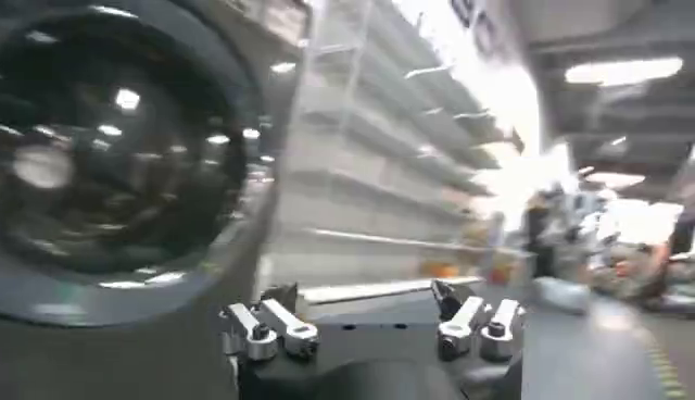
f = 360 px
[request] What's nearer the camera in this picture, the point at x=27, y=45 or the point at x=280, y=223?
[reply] Of the point at x=27, y=45 and the point at x=280, y=223, the lower depth value goes to the point at x=27, y=45.
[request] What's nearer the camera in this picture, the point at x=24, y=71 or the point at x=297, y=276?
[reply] Of the point at x=24, y=71 and the point at x=297, y=276, the lower depth value goes to the point at x=24, y=71.
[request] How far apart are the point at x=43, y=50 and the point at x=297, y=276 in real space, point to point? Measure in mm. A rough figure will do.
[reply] As the crow flies, the point at x=43, y=50 to the point at x=297, y=276 is 1596 millimeters.
